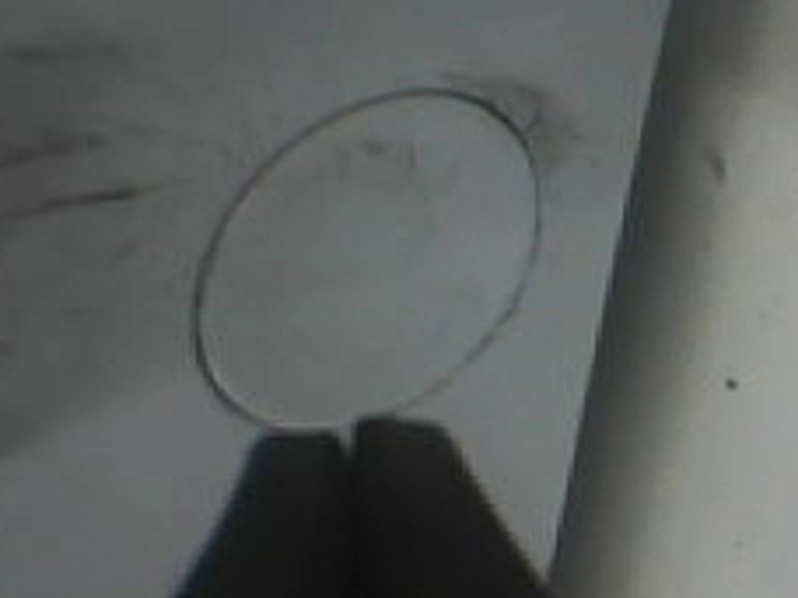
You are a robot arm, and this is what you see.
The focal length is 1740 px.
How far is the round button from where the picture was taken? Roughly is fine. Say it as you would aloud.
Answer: sixteen centimetres
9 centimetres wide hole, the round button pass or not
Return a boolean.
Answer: true
